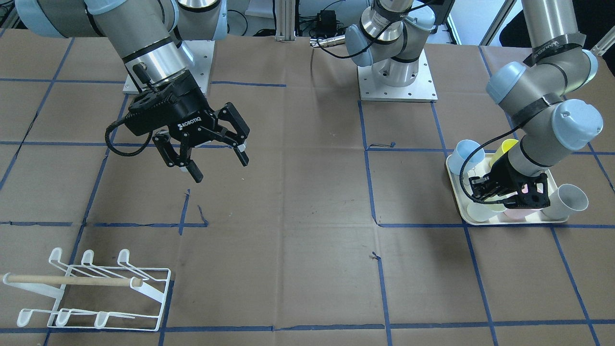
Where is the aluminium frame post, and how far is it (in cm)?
(285, 9), 108.8 cm
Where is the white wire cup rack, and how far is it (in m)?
(121, 296), 0.747 m
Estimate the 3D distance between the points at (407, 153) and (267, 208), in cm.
44.1
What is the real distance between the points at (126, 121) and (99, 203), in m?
0.530
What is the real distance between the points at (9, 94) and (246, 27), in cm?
154.6
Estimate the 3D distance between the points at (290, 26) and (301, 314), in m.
0.912
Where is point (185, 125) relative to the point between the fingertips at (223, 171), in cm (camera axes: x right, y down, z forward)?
-4.7, -7.1, -4.9
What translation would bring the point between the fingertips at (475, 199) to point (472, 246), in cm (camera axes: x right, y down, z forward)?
-0.2, 12.2, 1.3
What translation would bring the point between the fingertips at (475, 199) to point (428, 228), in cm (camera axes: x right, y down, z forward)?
-10.8, 7.9, 2.8
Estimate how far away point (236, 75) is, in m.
1.100
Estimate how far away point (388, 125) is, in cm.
103.4
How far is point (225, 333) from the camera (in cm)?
72.4
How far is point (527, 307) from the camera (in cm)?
78.2
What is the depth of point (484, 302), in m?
0.782
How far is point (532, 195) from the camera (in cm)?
65.4
